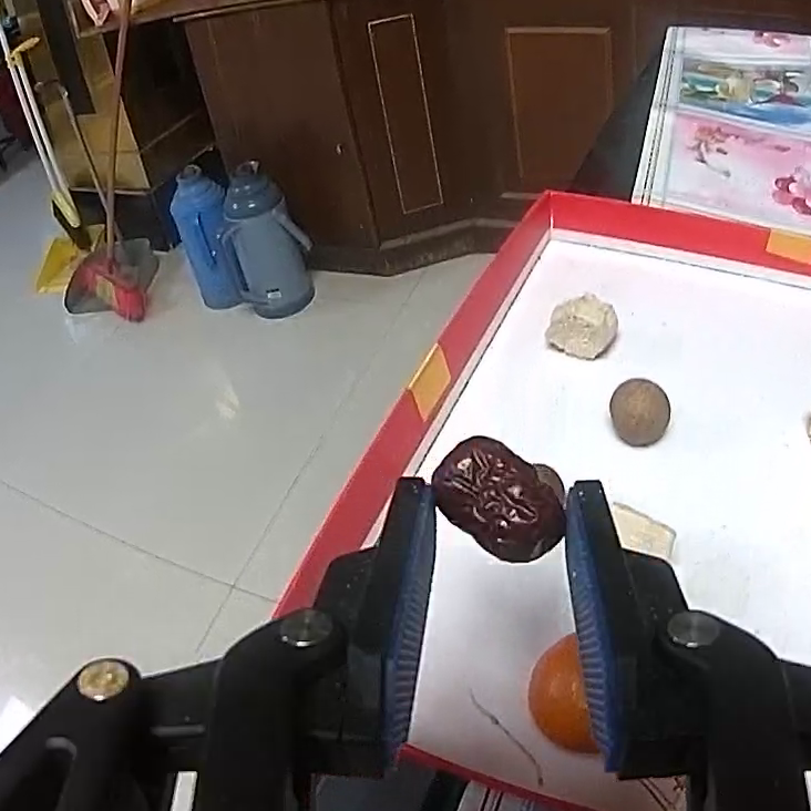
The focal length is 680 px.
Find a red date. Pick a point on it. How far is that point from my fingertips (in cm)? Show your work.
Where the fingertips would meet: at (498, 499), depth ≈ 13.1 cm
Red date: at (496, 499), depth ≈ 11.8 cm
Ahead = object depth − fingertip depth = 11.8 − 13.1 = -1.3 cm
Right of the fingertips ≈ 0.0 cm
Down from the fingertips ≈ -0.3 cm
Straight-line distance = √(ahead² + right² + down²) = √((-1.3)² + 0.0² + (-0.3)²) = 1.3 cm
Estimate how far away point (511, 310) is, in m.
0.308
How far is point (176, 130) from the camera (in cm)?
186.7
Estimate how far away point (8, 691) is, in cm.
85.8
